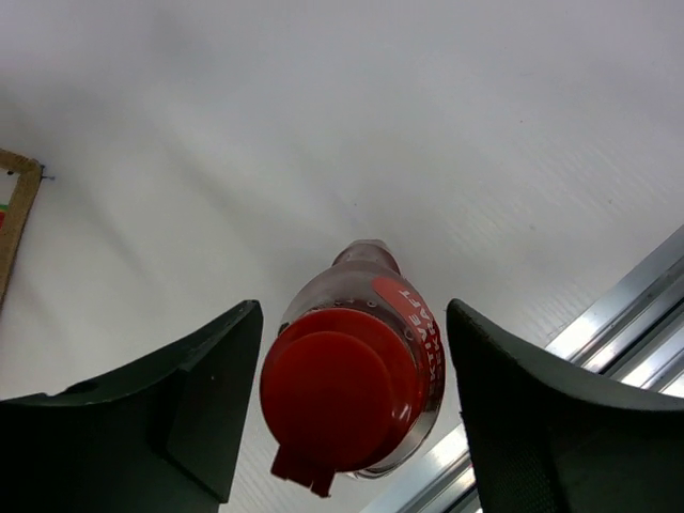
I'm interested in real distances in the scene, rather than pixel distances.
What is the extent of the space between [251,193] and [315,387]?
0.225m

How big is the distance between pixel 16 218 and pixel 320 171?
8.73 inches

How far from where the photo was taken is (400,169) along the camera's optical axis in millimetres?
276

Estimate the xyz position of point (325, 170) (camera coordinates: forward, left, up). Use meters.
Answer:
(0.282, 0.015, 0.059)

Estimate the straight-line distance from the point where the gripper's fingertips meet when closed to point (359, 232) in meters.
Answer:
0.129

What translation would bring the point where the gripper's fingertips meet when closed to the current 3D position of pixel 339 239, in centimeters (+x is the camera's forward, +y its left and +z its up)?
(12.5, 0.6, 3.1)

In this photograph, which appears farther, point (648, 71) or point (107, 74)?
point (107, 74)

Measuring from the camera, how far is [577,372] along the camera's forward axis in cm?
8.4

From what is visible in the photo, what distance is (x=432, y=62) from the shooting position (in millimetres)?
285

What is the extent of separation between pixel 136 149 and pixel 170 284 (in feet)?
0.343

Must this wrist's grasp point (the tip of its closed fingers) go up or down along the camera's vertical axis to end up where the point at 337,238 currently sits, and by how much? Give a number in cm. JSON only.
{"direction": "up", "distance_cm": 3.1}

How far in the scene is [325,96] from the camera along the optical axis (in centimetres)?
29.0

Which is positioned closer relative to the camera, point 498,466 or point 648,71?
point 498,466

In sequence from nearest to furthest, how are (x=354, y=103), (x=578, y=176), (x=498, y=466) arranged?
(x=498, y=466)
(x=578, y=176)
(x=354, y=103)

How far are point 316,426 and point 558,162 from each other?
252 mm

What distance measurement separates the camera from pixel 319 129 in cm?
28.7

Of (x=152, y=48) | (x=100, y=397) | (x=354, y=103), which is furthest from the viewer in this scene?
(x=152, y=48)

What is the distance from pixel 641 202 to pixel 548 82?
0.097 meters

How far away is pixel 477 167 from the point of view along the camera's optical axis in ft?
0.888

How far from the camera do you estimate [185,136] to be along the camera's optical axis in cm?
29.8

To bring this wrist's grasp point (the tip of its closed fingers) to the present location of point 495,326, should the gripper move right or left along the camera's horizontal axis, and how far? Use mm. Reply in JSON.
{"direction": "right", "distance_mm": 40}

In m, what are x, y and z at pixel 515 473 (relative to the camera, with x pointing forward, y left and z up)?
(0.084, -0.034, -0.044)

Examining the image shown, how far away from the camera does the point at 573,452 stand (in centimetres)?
6.1

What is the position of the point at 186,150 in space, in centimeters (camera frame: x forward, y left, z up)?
(29.7, 11.5, 7.6)

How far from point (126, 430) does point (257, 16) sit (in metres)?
0.319

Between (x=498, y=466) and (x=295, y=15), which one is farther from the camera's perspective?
(x=295, y=15)

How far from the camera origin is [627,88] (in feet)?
0.874
